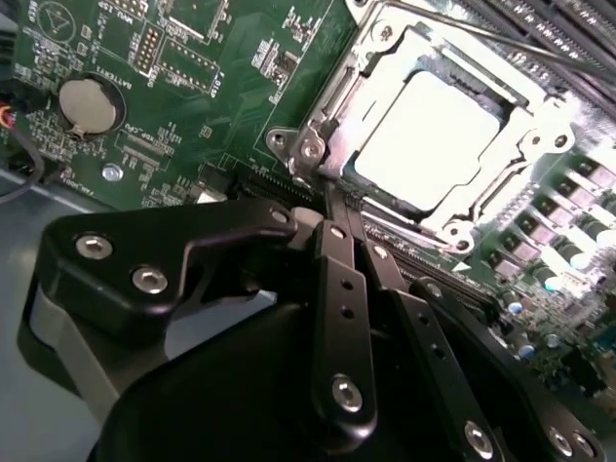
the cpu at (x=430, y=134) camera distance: 139 millimetres
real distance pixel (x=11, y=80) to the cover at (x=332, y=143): 118 millimetres
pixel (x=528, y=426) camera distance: 80 millimetres
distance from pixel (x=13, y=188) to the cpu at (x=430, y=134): 161 millimetres
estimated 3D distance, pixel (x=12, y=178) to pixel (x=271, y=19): 118 millimetres
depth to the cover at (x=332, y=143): 143 millimetres
